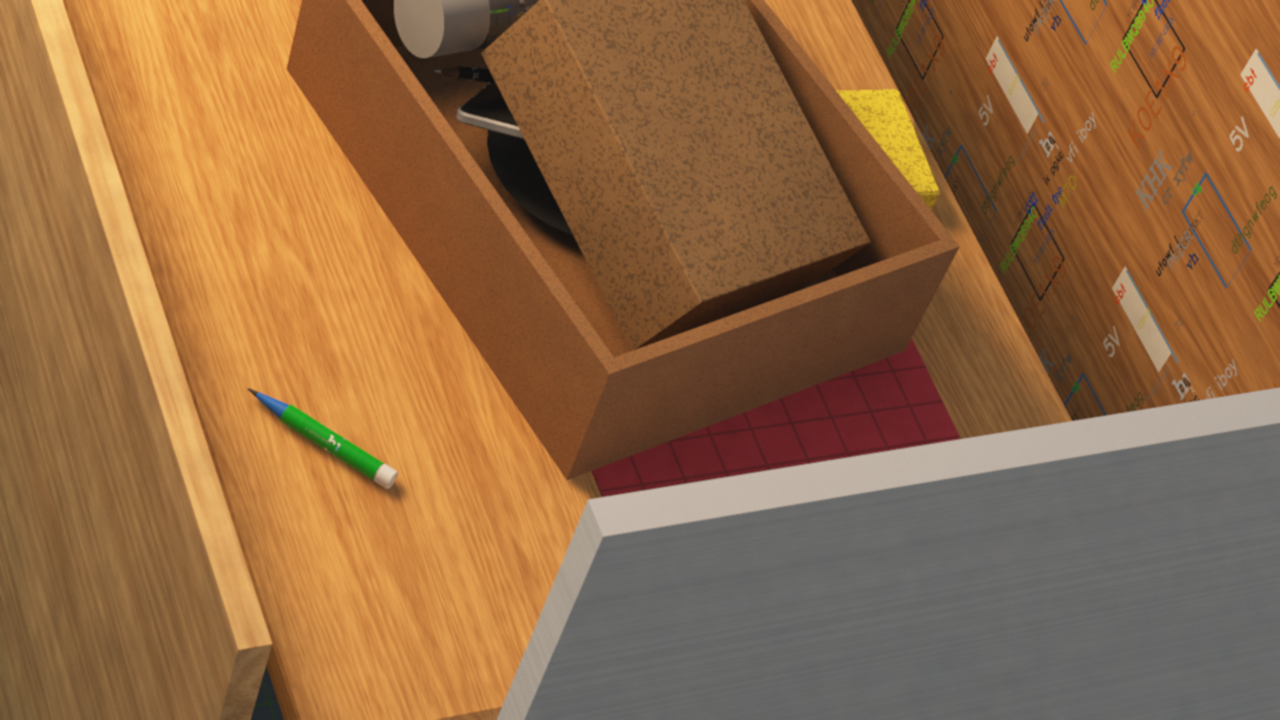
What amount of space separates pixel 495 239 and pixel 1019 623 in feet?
1.849

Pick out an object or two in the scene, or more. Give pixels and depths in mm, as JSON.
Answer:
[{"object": "marker", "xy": [330, 440], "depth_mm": 1883}]

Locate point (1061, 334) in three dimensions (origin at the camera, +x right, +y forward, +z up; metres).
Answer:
(0.402, 2.712, 0.024)

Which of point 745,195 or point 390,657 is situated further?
point 745,195

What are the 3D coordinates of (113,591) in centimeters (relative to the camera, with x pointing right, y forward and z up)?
(-34.7, 187.0, -15.2)

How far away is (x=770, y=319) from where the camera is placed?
1907 mm

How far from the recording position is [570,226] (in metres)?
1.976

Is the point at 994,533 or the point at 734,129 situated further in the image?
the point at 734,129

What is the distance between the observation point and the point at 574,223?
77.65 inches

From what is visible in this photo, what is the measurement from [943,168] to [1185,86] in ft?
1.418

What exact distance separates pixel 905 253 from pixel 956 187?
2.956ft

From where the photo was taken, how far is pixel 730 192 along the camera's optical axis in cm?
196.3

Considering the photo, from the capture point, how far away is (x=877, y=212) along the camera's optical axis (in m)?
2.038

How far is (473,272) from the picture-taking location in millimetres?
1948

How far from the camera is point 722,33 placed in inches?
79.63

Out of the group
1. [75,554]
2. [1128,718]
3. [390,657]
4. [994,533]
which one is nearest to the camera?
[994,533]

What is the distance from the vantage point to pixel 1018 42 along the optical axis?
8.907 feet

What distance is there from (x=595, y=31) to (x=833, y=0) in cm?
39.6
